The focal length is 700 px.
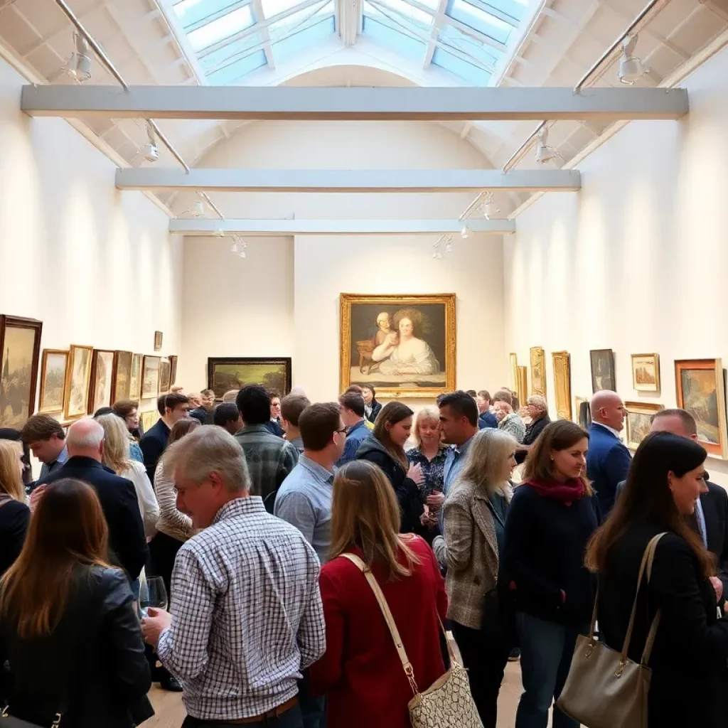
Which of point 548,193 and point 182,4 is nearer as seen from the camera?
point 182,4

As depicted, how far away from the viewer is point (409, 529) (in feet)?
16.3

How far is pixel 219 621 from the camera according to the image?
2418 millimetres

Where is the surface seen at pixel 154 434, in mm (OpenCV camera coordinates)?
(-2255, 762, 7508)

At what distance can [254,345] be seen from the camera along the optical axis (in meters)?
19.7

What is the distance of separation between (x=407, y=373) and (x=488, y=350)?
234 centimetres

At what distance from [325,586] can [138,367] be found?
1275 cm

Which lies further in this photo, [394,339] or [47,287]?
[394,339]

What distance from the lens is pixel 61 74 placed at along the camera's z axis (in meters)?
9.81

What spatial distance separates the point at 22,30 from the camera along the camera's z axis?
8523 millimetres

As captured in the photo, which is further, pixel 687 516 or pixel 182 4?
pixel 182 4

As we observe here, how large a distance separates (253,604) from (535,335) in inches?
568

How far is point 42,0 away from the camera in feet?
28.0

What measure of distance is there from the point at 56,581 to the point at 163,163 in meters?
14.5

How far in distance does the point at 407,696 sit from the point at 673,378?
7663mm

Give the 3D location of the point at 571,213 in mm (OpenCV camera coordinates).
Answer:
(4046, -2936, 13609)

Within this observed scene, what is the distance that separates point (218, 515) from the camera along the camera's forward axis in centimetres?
253

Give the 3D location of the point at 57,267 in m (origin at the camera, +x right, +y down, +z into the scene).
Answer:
(-4.52, -1.42, 10.29)

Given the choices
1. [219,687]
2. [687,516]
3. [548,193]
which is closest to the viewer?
[219,687]

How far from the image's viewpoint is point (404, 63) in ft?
56.9

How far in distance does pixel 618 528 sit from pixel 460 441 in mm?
2101

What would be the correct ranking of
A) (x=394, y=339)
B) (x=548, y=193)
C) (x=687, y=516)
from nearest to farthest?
(x=687, y=516), (x=548, y=193), (x=394, y=339)

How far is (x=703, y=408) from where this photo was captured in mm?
8195
